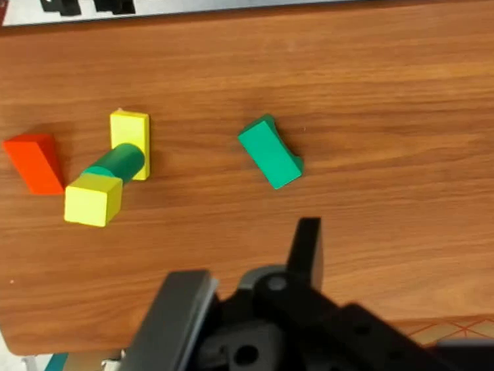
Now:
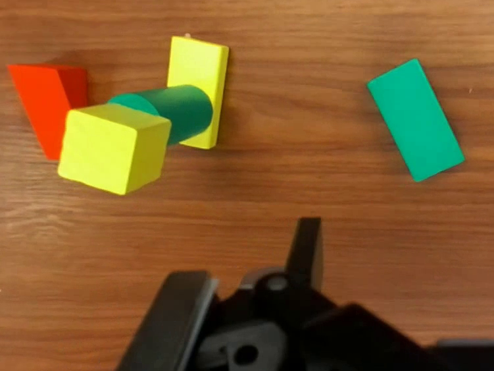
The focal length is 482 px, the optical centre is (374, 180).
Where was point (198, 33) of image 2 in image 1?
[126, 107]
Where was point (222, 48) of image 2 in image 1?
[144, 117]
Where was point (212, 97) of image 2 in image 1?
[142, 148]
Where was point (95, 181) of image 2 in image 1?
[86, 221]
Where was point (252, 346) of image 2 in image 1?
on the gripper
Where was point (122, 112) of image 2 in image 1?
[93, 179]
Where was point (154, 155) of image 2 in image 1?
[116, 200]
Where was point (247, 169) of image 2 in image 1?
[172, 187]
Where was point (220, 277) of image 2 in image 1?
[165, 254]
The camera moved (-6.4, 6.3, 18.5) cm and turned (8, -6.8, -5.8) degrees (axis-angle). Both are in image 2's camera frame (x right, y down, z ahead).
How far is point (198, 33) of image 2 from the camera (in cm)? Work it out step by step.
Match in image 1: (126, 107)
Lens distortion: small
Without the rotation = (126, 107) rotated by (-8, 6.8, 5.8) degrees = (202, 156)
Disparity in y = 156 − 33 = 123 px
Pixels from centre = 156 − 180 = -24 px
Depth = (focal length × move down − pixels from centre × move ahead) / disparity = (482 × 6.3 − (-24) × 18.5) / 123 = (3036.6 − (-444)) / 123 = 3480.6 / 123 = 28.3 cm
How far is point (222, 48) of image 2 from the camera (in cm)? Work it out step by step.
Match in image 1: (144, 117)
Lens distortion: small
Without the rotation = (144, 117) rotated by (-8, 6.8, 5.8) degrees = (217, 167)
Disparity in y = 167 − 48 = 119 px
Pixels from centre = 167 − 180 = -13 px
Depth = (focal length × move down − pixels from centre × move ahead) / disparity = (482 × 6.3 − (-13) × 18.5) / 119 = (3036.6 − (-240.5)) / 119 = 3277.1 / 119 = 27.5 cm
